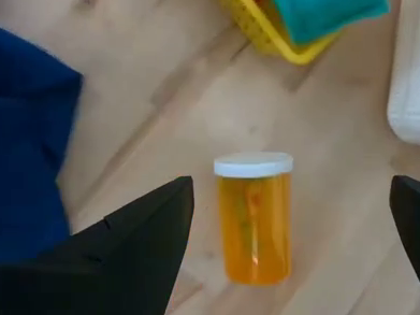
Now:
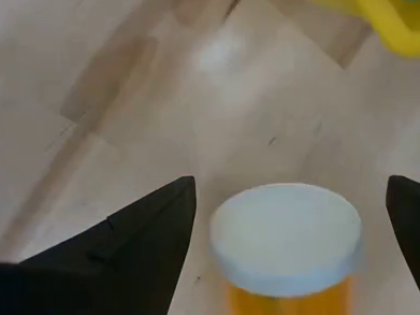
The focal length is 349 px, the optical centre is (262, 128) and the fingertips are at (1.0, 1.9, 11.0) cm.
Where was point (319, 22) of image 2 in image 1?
[279, 69]
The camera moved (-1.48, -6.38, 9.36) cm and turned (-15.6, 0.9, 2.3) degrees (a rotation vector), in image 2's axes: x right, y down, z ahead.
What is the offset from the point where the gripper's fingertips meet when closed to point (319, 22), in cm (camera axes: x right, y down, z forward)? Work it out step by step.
Match in image 1: (279, 69)
Lens distortion: small
Corrected for the turn = (279, 69) rotated by (15.6, -0.9, -2.3) degrees = (270, -37)
Shift in y = -37 - 22 = -59 px
Pixels from centre = -37 - 128 = -165 px
Depth = (focal length · move down - pixels from centre · move ahead) / shift = (349 · (-6.38) - (-165) · 9.36) / (-59) = (-2226.62 - (-1544.4)) / (-59) = -682.22 / (-59) = 11.6 cm
Right of the camera = (x - centre x) · depth / focal length = (319 - 262) · 11.6 / 349 = 1.9 cm
Down from the camera = (y - centre y) · depth / focal length = (22 - 128) · 11.6 / 349 = -3.5 cm
Offset = (right, down, depth) - fingertips = (1.9, -3.5, 11.6) - (1.0, 1.9, 11.0) = (0.9, -5.4, 0.6) cm
Would closing now pinch that exact spot? no
